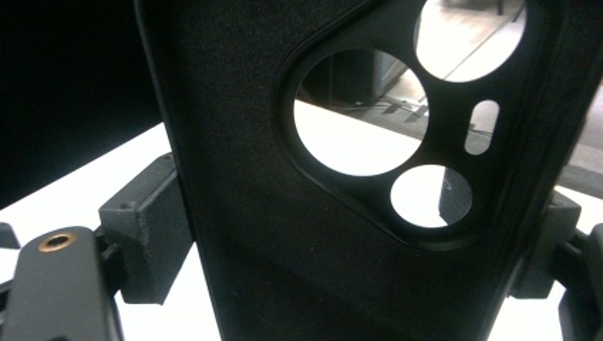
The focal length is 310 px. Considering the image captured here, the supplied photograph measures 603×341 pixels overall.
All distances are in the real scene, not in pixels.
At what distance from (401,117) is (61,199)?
4.903 ft

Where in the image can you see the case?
[285,235]

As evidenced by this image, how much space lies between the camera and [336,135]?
50.6 cm

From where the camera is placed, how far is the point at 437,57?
210.5cm

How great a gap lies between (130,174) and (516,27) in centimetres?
285.9

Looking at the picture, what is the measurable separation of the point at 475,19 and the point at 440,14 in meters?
0.29

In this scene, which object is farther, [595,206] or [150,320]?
[595,206]

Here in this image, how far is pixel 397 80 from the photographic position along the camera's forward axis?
6.187 ft

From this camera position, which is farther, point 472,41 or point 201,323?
point 472,41

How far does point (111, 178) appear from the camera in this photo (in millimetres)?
455

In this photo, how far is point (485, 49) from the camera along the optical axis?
212.2 cm

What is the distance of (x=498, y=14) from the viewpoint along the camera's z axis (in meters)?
2.56

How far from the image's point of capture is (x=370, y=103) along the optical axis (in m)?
1.65

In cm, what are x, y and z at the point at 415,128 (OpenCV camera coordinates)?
(56.7, -20.6, 152.5)

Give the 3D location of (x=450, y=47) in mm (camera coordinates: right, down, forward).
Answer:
(1071, -882, 2210)

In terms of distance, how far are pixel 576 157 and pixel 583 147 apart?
0.08 m

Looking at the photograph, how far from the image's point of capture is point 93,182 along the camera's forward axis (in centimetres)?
45.2

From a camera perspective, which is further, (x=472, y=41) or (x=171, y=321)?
(x=472, y=41)
